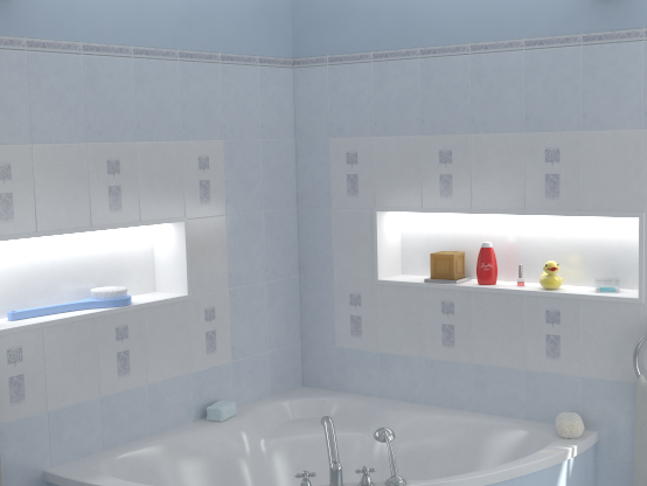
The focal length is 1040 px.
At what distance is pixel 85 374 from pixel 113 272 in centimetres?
52

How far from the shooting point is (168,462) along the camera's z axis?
4262 millimetres

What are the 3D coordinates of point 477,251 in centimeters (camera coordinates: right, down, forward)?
(70, 4, 467)

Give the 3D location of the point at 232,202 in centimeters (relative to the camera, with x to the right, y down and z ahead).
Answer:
(-41, -18, 468)

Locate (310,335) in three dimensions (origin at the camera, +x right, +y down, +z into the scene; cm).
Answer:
(-7, 45, 507)

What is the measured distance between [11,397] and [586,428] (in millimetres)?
2263

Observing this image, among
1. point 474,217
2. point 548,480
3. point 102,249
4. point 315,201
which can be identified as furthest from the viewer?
point 315,201

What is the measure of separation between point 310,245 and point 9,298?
1.54 meters

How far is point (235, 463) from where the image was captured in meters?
4.39

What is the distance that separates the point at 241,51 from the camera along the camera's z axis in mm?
4689

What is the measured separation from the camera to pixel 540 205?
13.9 ft

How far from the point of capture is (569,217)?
4.38m

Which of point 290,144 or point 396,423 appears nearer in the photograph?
point 396,423

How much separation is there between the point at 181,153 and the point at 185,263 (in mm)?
468

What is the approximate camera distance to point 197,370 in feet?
14.9

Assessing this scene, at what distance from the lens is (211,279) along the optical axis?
4.59m

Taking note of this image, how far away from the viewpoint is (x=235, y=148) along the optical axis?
4679 mm

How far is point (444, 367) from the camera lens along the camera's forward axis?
4.61 m

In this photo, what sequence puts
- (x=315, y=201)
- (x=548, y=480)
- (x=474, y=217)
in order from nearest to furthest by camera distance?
(x=548, y=480) < (x=474, y=217) < (x=315, y=201)

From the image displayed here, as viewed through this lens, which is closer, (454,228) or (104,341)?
(104,341)

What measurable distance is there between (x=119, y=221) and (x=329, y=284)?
3.93 feet

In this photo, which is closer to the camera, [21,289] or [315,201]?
[21,289]

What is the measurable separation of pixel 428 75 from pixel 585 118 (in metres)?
0.76
